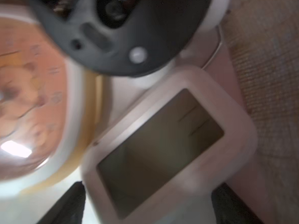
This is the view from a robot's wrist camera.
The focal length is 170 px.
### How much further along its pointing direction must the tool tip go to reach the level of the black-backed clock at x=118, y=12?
0.4 inches

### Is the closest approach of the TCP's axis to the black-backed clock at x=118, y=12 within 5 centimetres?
no

